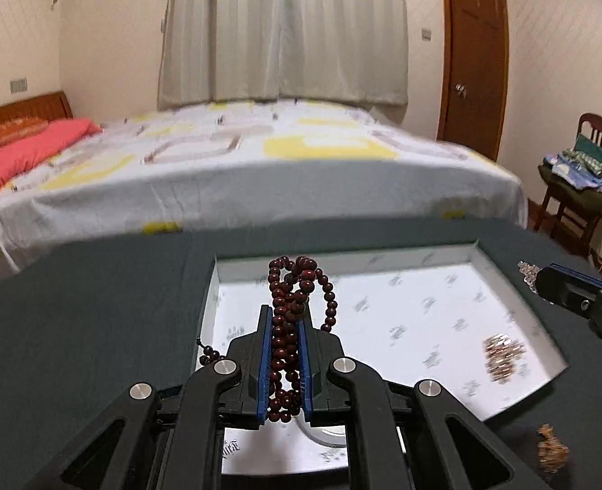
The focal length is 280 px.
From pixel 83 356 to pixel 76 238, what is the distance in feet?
1.094

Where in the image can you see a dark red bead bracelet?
[297, 289]

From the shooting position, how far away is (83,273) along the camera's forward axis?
30.9 centimetres

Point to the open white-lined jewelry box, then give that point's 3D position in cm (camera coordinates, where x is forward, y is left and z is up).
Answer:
(416, 303), at (27.1, -12.4, -6.1)

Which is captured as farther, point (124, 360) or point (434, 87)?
point (434, 87)

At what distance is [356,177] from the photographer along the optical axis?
1.516 ft

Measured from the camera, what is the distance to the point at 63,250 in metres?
0.362

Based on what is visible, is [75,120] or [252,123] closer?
[252,123]

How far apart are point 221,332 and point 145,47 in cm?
198.1

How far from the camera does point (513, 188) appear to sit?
0.518 m

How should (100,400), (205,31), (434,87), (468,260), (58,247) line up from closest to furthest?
(100,400)
(468,260)
(58,247)
(205,31)
(434,87)

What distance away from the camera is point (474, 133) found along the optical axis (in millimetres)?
1899

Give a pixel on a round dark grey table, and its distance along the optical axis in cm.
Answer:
[79, 303], 25.7 cm

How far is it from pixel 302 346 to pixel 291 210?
0.382 meters

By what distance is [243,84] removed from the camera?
1.484 metres

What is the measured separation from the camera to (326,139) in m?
0.588

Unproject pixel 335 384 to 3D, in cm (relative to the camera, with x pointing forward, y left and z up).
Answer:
(7.4, -1.1, -4.1)

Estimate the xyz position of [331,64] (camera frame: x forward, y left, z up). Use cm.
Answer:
(147.9, -20.8, 114.1)

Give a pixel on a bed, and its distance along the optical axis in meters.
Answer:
(214, 167), 0.437 meters

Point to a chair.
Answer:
(586, 200)

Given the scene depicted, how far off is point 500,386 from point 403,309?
132mm

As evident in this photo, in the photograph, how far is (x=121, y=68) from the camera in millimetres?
1297
